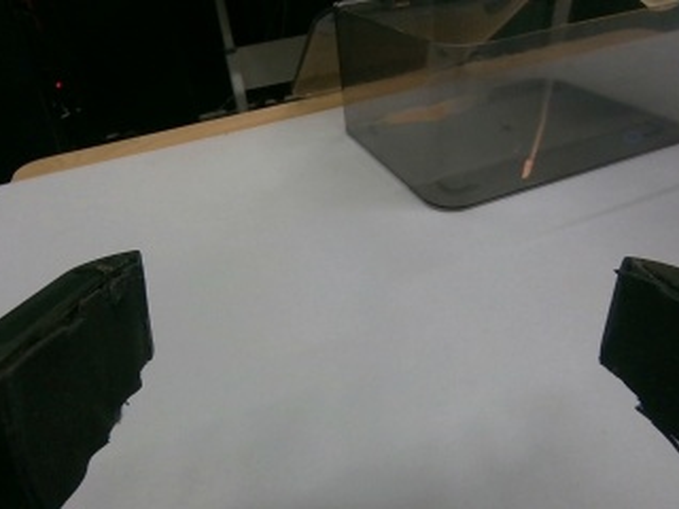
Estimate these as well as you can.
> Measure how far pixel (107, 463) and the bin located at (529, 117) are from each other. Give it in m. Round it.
approx. 0.27 meters
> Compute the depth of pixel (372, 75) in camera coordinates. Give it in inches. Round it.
approx. 12 inches
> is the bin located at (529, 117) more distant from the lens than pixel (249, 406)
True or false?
true
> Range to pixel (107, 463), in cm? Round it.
approx. 17 centimeters
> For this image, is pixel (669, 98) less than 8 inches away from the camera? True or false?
false
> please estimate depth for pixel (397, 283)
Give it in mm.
approx. 236 millimeters
